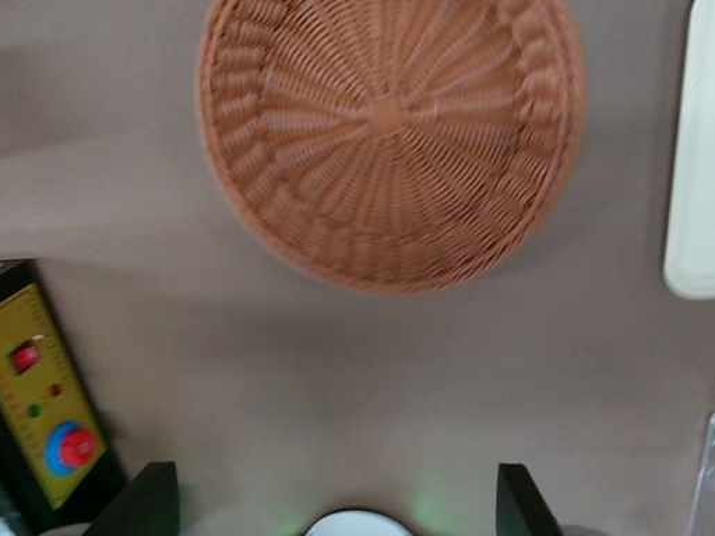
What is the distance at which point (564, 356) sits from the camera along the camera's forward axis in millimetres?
532

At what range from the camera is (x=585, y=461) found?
581 mm

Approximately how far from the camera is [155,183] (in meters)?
0.530

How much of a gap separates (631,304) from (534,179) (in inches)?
6.90

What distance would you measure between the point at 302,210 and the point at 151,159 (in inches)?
6.02

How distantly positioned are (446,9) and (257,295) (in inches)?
12.49

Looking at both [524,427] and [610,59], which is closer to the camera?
[610,59]

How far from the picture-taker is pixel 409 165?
1.529 feet

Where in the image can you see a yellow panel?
(37, 395)

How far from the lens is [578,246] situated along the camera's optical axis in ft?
1.587

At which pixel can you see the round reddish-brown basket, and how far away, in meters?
(390, 117), 0.452 meters

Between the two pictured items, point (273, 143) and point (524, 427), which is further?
point (524, 427)

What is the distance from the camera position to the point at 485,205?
46.3 cm

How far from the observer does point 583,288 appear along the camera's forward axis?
499mm

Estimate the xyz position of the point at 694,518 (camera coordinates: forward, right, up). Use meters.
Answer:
(0.586, 0.387, -0.288)

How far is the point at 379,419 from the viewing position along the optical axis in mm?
604

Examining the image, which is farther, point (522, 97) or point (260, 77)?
point (260, 77)

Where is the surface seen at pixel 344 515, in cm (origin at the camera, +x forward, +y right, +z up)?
(65.2, -1.6, -30.6)

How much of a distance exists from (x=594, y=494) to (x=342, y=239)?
1.375ft
